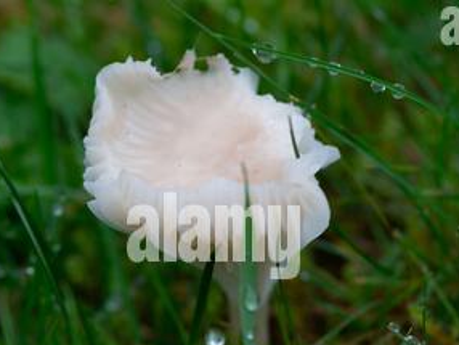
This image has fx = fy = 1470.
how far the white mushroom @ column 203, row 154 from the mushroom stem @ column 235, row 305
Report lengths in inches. 1.1
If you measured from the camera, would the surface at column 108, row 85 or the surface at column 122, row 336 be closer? surface at column 108, row 85
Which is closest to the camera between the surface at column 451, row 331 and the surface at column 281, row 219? surface at column 281, row 219
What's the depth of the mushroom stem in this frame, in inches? 9.1
